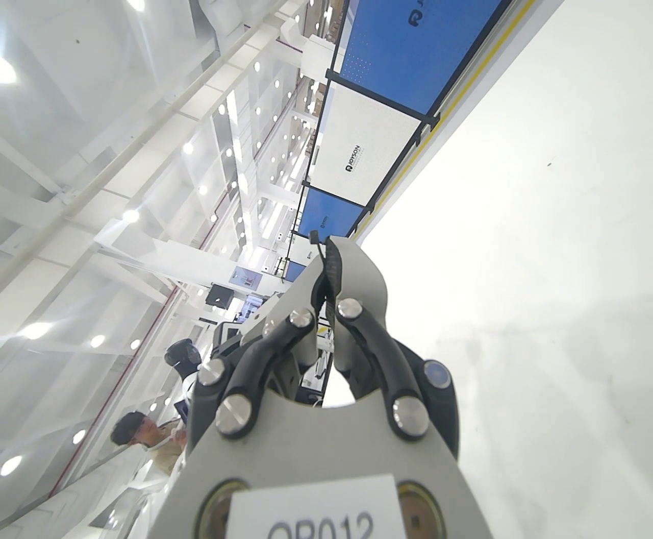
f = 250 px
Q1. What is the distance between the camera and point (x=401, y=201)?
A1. 54.6 cm.

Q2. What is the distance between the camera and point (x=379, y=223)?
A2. 65.4 cm.

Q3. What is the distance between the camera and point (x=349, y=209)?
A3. 340.3 cm.

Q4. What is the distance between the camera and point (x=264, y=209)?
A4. 816.0 cm.

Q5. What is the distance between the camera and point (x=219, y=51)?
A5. 691.0 cm.

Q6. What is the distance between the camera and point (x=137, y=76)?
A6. 522.9 cm.

